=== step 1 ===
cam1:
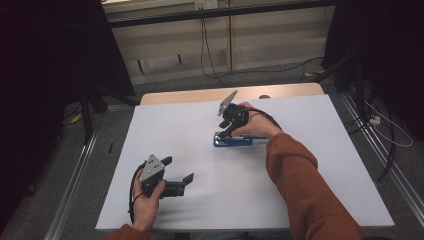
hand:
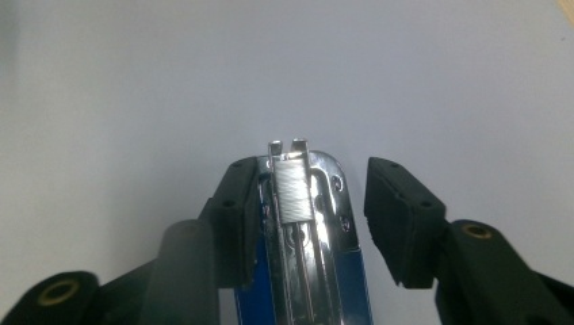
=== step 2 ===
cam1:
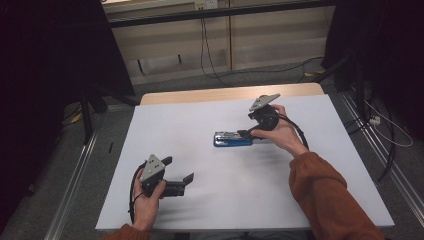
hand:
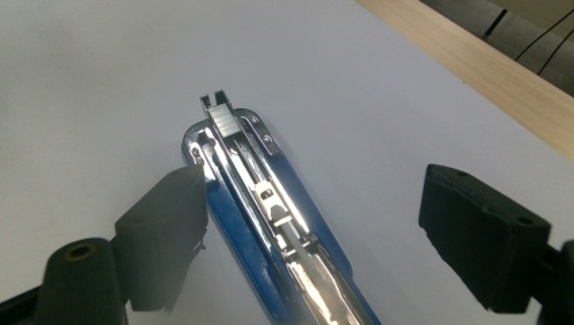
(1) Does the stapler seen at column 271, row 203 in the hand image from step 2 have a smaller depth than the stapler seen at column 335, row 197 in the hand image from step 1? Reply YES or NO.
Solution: NO
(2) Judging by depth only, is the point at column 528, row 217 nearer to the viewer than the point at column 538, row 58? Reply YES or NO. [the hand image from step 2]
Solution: YES
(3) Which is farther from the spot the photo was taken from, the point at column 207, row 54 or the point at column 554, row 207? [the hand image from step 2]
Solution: the point at column 207, row 54
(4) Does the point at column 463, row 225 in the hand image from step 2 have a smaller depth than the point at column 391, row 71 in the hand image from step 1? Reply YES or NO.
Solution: YES
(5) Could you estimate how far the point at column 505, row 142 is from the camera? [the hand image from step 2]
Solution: 21.3 cm
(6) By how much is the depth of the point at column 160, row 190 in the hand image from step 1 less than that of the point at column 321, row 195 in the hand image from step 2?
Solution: 4.3 cm
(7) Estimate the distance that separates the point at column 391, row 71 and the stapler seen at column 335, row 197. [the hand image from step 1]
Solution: 9.2 cm
